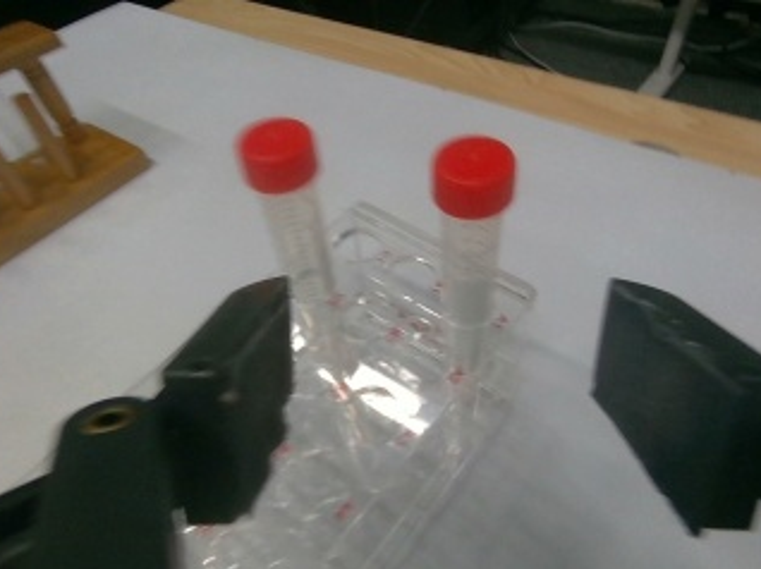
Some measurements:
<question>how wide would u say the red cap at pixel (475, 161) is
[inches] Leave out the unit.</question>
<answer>0.7</answer>
